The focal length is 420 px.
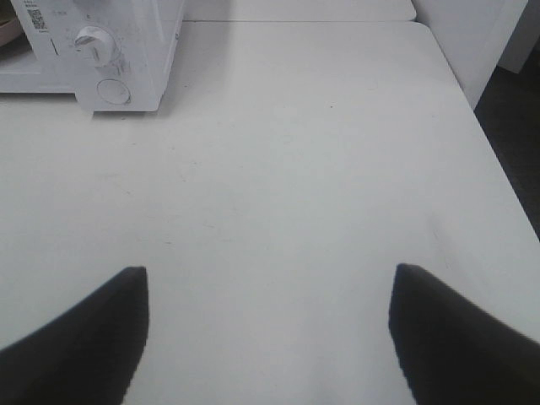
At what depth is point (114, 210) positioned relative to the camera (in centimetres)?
43.4

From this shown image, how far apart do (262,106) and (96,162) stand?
8.34 inches

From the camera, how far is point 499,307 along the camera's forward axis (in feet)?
1.20

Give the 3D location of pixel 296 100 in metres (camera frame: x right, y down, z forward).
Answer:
(0.035, -0.112, 0.553)

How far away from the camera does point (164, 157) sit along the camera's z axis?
1.589ft

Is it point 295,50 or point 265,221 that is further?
point 295,50

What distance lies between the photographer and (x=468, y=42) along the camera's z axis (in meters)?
0.57

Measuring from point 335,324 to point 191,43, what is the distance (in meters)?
0.47

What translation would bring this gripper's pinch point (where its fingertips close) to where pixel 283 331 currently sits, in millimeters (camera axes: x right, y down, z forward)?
(11, 89, 229)

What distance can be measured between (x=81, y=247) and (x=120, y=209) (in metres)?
0.05

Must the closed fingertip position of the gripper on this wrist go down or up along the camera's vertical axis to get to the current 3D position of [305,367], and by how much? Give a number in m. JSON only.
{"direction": "down", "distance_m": 0.110}

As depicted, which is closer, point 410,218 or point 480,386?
point 480,386

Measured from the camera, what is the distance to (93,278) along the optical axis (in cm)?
38.5

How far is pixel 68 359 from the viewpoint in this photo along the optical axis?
0.07 meters

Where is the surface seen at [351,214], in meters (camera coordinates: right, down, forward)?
(0.083, 0.029, 0.430)

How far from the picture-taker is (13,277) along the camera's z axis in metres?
0.39

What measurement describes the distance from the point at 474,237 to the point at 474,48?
0.28 meters

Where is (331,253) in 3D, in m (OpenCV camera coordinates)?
(0.058, 0.064, 0.399)

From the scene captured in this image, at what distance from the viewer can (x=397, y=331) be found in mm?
116

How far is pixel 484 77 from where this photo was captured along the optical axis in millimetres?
578

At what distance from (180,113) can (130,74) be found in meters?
0.08

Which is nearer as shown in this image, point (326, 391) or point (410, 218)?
point (326, 391)

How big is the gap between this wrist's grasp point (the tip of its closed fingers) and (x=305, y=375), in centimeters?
23.8

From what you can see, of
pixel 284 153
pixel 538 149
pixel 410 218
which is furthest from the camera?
pixel 538 149

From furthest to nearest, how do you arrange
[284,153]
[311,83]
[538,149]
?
[538,149] > [311,83] > [284,153]

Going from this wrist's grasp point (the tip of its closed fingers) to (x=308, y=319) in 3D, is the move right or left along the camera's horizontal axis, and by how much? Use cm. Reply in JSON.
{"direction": "right", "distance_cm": 3.2}

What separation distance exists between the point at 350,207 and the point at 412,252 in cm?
7.4
